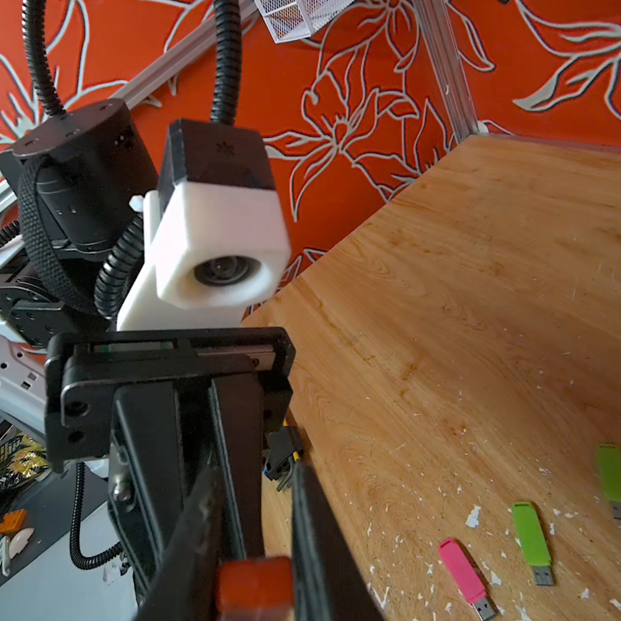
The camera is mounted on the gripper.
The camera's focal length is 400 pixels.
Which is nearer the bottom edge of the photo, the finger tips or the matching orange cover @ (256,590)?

the matching orange cover @ (256,590)

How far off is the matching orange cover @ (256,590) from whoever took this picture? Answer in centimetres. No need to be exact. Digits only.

6

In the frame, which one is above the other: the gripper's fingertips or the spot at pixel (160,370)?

the spot at pixel (160,370)

